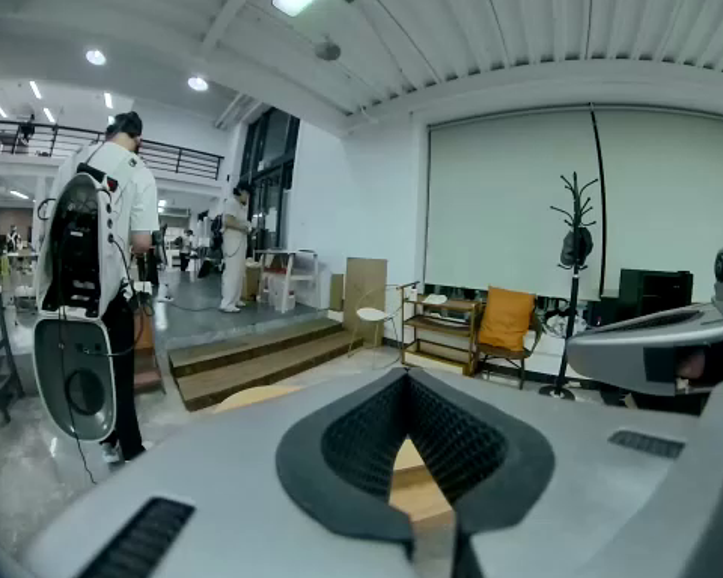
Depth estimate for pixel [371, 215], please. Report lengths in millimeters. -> about 2609 mm
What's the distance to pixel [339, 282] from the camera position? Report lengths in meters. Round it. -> about 3.02 m
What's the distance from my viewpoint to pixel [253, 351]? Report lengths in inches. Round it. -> about 81 in
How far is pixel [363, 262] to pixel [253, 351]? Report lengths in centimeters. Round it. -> about 150 cm
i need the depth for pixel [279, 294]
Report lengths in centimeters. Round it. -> about 292 cm
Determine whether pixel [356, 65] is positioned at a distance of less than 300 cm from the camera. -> yep
